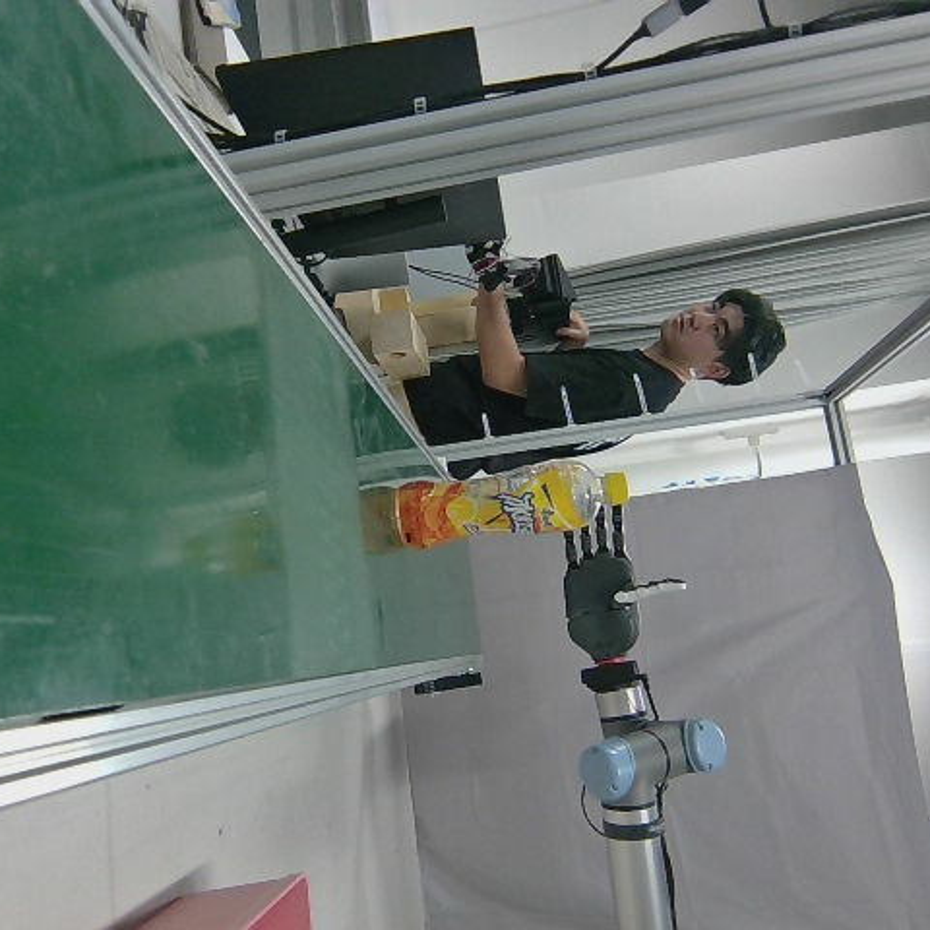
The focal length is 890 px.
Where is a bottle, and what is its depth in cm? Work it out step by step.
Pixel: (477, 508)
Edge pixels: (506, 474), (513, 532)
Apparent size = √((513 - 506)² + (532 - 474)²) = 58 px
Physical size ≈ 6.0 cm
Depth = focal length · physical size / apparent size = 890 · 6.0 / 58 = 92.1 cm
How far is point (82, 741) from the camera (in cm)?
24.8
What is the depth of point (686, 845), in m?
1.60
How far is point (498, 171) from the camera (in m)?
0.70
